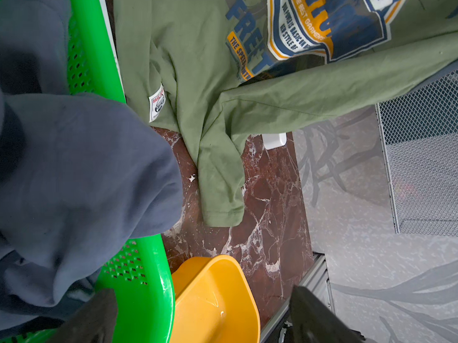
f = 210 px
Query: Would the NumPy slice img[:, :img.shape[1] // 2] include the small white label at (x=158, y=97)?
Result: yes
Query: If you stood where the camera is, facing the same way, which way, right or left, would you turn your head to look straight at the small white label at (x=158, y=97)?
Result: left
